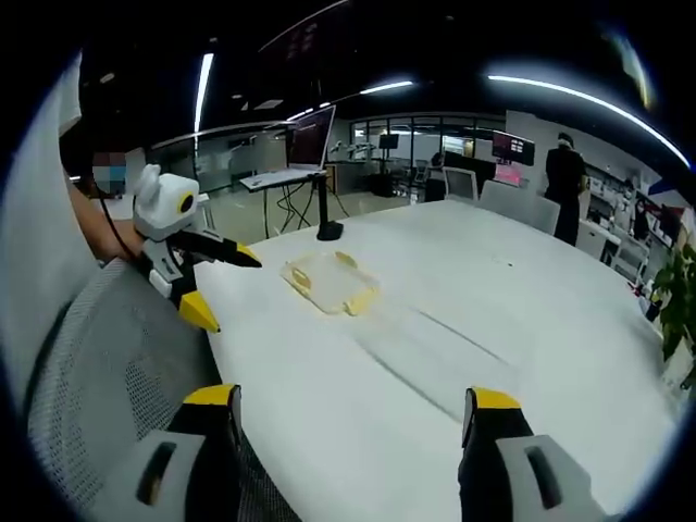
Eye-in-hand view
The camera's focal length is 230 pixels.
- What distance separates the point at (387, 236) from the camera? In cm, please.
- Roughly 58.6cm.
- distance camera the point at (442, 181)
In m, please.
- That's 3.484m.
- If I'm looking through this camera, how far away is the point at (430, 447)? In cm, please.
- Its depth is about 15.5cm.
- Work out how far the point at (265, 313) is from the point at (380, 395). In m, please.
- roughly 0.203m
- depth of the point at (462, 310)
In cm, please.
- The point at (462, 310) sits about 32.2cm away.
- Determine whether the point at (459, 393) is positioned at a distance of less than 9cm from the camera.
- No
